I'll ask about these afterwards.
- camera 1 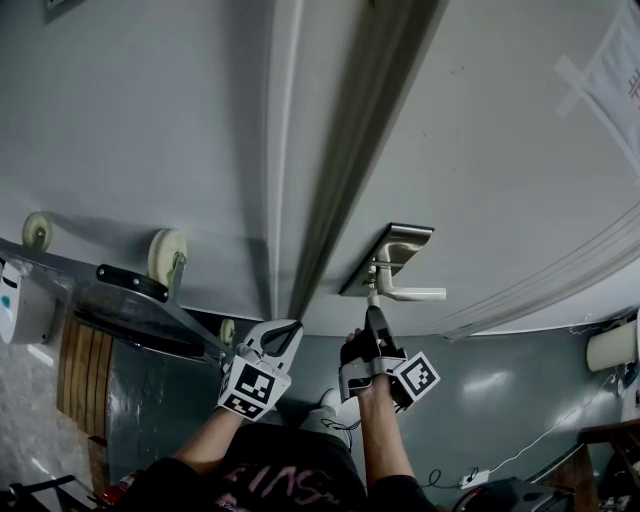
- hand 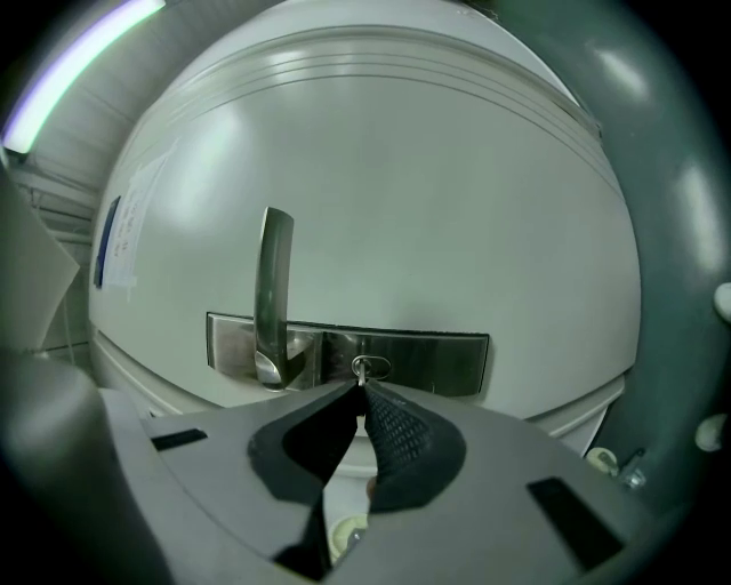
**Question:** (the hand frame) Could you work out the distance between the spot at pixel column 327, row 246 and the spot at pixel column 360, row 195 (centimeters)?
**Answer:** 6.7

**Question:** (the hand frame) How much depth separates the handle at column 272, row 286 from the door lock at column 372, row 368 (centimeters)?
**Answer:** 5.1

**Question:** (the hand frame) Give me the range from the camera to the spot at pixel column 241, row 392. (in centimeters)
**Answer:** 16.8

